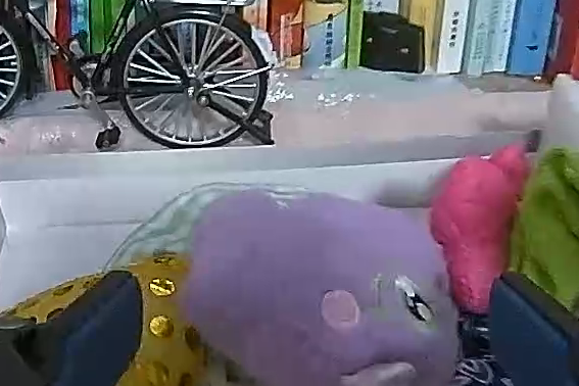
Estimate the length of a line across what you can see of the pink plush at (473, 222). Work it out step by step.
Actual span ≈ 2.4 cm
Opposite edges: (428, 211), (509, 232)
Span in pixels = √((509 − 428)² + (232 − 211)²) = 84 px
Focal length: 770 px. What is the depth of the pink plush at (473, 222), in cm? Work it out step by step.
Distance = focal length × actual span ÷ span in pixels = 770 × 2.4 ÷ 84 = 22.0 cm
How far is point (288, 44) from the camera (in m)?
0.42
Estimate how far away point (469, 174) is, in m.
0.22
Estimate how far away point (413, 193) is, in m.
0.30
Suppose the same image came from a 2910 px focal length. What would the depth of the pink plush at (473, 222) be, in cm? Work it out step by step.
Distance = focal length × actual span ÷ span in pixels = 2910 × 2.4 ÷ 84 = 83.1 cm
